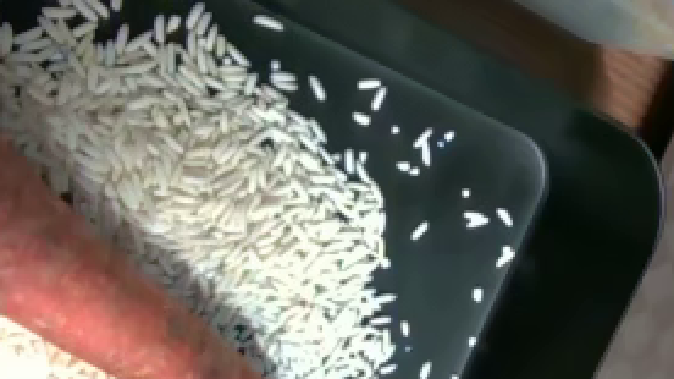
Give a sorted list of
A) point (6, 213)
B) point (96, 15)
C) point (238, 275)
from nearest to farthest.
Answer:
point (6, 213), point (96, 15), point (238, 275)

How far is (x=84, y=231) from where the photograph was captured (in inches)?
6.74

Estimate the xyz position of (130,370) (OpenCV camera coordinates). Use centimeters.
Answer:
(-4.3, 3.9, 17.7)

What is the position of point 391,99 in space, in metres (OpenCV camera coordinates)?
(0.015, -0.023, 0.204)

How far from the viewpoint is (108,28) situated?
18.0 centimetres

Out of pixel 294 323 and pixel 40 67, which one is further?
pixel 294 323

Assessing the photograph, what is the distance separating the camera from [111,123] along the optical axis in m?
0.18

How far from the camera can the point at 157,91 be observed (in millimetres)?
185

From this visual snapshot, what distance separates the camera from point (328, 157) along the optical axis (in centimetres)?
20.1

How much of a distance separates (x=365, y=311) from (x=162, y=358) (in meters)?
0.06

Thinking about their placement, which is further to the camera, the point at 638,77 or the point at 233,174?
the point at 638,77

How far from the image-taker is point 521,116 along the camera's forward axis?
8.24 inches

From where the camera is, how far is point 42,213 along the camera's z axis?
163 mm

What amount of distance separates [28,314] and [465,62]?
0.361ft

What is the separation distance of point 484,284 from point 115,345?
0.336ft

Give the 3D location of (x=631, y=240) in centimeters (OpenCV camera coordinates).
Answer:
(7.7, 1.3, 19.8)

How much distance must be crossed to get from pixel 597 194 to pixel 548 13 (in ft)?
0.16

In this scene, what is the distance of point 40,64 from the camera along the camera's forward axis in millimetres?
177

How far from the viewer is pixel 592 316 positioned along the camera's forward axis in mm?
205

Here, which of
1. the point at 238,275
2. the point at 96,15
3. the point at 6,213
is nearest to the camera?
the point at 6,213

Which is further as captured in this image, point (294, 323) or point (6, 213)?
point (294, 323)
